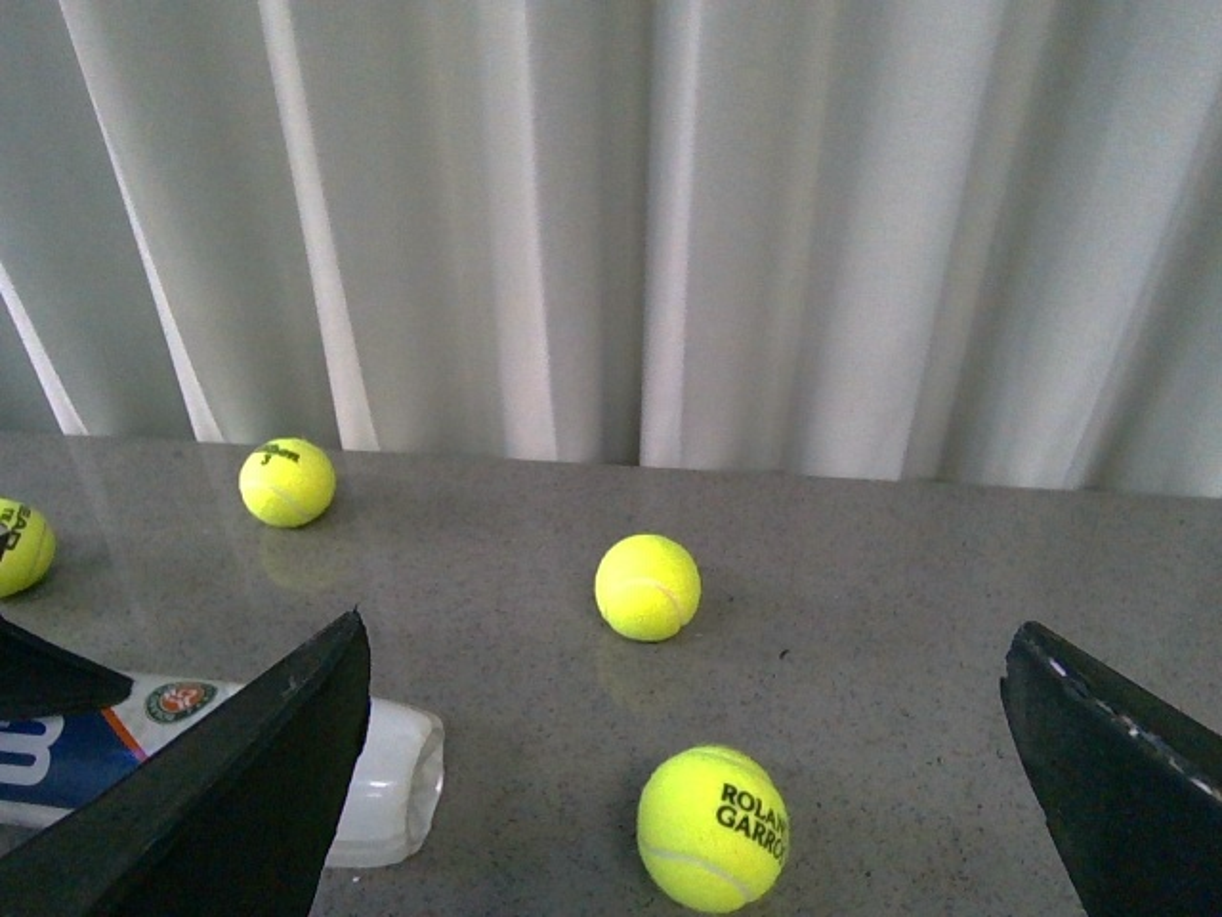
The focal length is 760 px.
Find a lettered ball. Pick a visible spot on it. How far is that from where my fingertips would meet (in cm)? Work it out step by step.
Where the fingertips would meet: pixel (671, 638), depth ~ 10.0 cm
Lettered ball: pixel (287, 482), depth ~ 56.9 cm
Ahead = object depth - fingertip depth = 56.9 - 10.0 = 46.9 cm
Right of the fingertips ~ -25.2 cm
Down from the fingertips ~ -1.2 cm
Total distance = sqrt(ahead**2 + right**2 + down**2) = sqrt(46.9**2 + (-25.2)**2 + (-1.2)**2) = 53.3 cm
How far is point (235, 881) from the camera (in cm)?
7.2
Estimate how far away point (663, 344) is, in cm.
62.6
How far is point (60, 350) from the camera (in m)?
0.691
